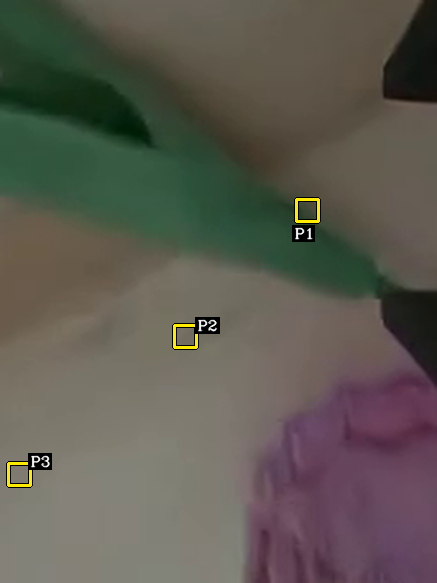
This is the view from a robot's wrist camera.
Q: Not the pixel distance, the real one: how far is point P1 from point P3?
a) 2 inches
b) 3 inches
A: b
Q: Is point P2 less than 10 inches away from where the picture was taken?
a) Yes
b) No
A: a
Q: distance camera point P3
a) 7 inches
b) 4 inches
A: a
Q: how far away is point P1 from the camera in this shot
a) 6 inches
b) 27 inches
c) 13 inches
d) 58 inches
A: a
